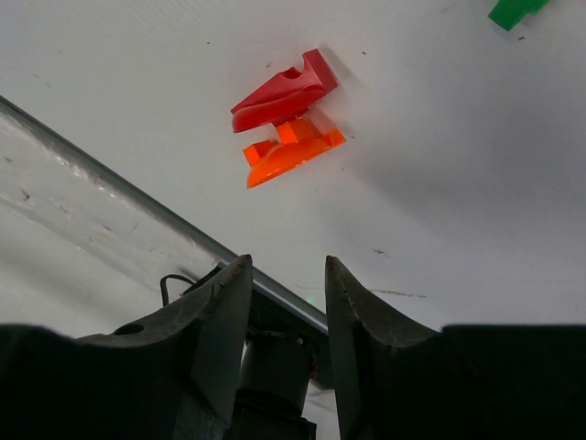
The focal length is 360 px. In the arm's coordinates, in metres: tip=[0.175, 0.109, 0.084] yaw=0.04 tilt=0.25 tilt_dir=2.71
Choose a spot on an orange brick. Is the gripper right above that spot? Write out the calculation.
Orange brick: pixel (292, 155)
Where the gripper would land: (321, 160)
Gap right in the picture ≈ -0.008 m
Gap up in the picture ≈ 0.023 m
Picture right, in the arm's axes = (cos(yaw), sin(yaw)) = (cos(0.04), sin(0.04)) = (0.999, 0.040)
Picture up, in the arm's axes = (-sin(yaw), cos(yaw)) = (-0.040, 0.999)
Move = gap right × picture right + gap up × picture up = -0.008 × (0.999, 0.040) + 0.023 × (-0.040, 0.999) = (-0.009, 0.023) m
Target = tip + move = (0.175, 0.109) + (-0.009, 0.023) = (0.166, 0.132) m
Distance to move = √((-0.009)² + 0.023²) = 0.025 m
Lined up (within 0.02 m)? 0.025 ≥ 0.02, so no
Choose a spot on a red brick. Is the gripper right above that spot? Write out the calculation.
Red brick: pixel (278, 90)
Where the gripper would land: (321, 160)
Gap right in the picture ≈ -0.017 m
Gap up in the picture ≈ 0.048 m
Picture right, in the arm's axes = (cos(yaw), sin(yaw)) = (cos(0.04), sin(0.04)) = (0.999, 0.040)
Picture up, in the arm's axes = (-sin(yaw), cos(yaw)) = (-0.040, 0.999)
Move = gap right × picture right + gap up × picture up = -0.017 × (0.999, 0.040) + 0.048 × (-0.040, 0.999) = (-0.019, 0.047) m
Target = tip + move = (0.175, 0.109) + (-0.019, 0.047) = (0.156, 0.156) m
Distance to move = √((-0.019)² + 0.047²) = 0.051 m
Lined up (within 0.02 m)? 0.051 ≥ 0.02, so no
